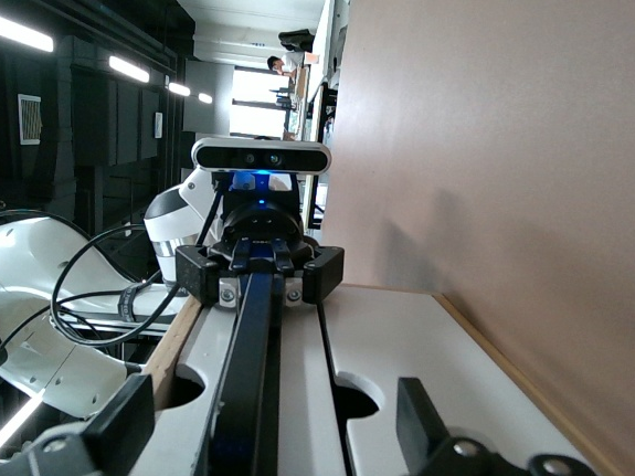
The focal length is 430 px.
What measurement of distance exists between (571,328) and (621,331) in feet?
0.102

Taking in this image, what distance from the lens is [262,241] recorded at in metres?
0.327

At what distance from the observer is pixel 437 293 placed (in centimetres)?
38.1

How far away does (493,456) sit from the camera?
0.106 meters

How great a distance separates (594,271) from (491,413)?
8.4cm

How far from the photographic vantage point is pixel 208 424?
155 millimetres

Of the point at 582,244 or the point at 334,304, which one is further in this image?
the point at 334,304

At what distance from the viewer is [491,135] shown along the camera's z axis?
1.052 feet

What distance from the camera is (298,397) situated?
19.6 centimetres

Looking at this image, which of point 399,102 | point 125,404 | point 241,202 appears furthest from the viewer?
point 399,102

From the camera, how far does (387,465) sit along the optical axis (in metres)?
0.155

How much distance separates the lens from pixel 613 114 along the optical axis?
0.666 ft

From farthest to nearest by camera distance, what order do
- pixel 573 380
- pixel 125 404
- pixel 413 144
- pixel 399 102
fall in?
1. pixel 399 102
2. pixel 413 144
3. pixel 573 380
4. pixel 125 404

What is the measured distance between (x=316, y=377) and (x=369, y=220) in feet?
1.716

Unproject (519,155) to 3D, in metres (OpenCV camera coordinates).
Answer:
(0.132, -0.054, 0.280)

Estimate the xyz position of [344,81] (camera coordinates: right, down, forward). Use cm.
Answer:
(7.5, -44.9, 121.4)

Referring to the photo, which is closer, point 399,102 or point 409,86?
point 409,86

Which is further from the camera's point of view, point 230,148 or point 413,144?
point 413,144

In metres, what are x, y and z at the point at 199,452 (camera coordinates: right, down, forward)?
(-0.043, 0.077, 0.153)

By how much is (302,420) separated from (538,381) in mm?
142

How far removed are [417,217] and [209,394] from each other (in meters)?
0.340

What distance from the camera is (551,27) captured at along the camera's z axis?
257mm

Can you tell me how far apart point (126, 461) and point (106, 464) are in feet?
0.046
